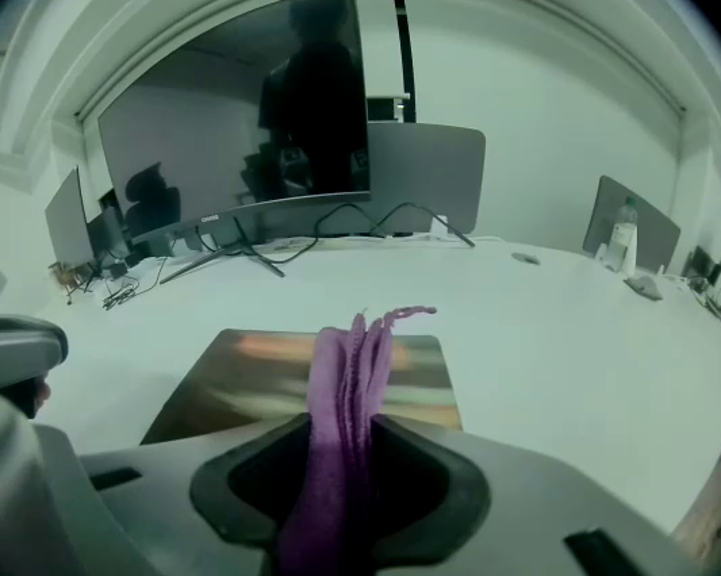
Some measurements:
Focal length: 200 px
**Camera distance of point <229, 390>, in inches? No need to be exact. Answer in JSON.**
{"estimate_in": 5}

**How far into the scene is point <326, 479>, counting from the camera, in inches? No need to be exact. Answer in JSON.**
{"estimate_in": 3}

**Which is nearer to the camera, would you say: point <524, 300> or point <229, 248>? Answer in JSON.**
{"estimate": "point <524, 300>"}

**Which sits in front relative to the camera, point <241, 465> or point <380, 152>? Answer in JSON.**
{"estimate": "point <241, 465>"}

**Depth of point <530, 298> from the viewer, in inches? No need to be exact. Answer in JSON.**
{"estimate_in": 10}

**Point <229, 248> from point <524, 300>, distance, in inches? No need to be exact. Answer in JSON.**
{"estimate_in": 22}

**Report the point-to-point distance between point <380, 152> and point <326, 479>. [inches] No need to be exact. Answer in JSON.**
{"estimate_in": 19}

